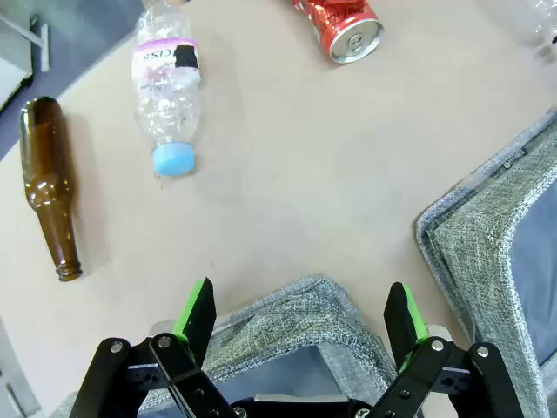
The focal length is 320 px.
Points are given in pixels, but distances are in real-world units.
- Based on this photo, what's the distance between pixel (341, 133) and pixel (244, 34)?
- 13.6 centimeters.
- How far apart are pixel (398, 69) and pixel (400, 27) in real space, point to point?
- 4.9 centimeters.
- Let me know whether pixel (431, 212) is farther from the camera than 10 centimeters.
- Yes.
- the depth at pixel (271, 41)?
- 26.1 centimeters.
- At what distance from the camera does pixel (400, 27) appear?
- 24.4 centimeters.
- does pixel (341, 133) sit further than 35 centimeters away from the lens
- No.
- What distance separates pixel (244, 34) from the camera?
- 26.6 centimeters.
